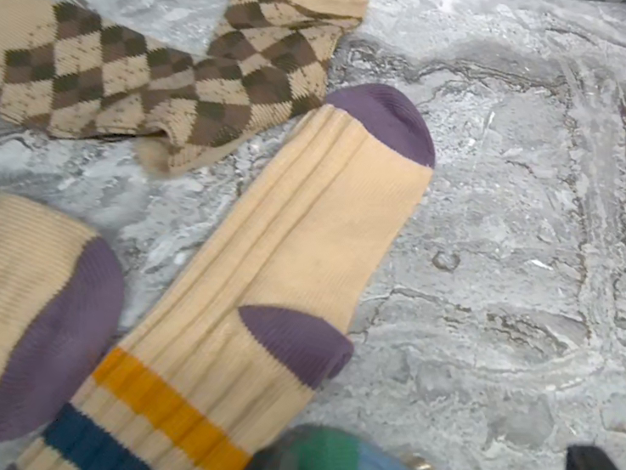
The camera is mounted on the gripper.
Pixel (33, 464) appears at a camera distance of 9 in.
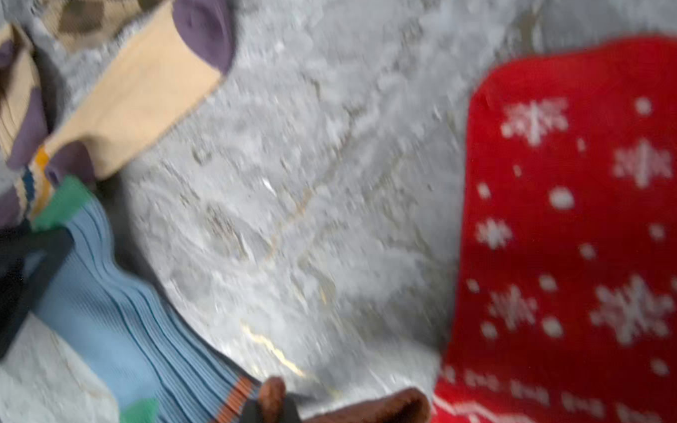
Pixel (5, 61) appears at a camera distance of 10 in.
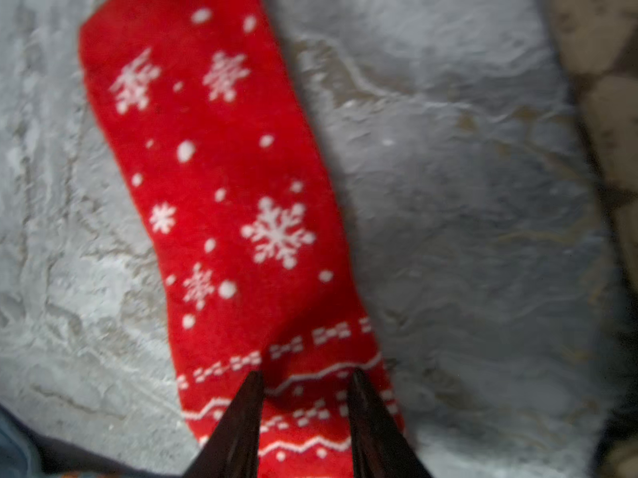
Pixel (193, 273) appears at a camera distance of 4 in.
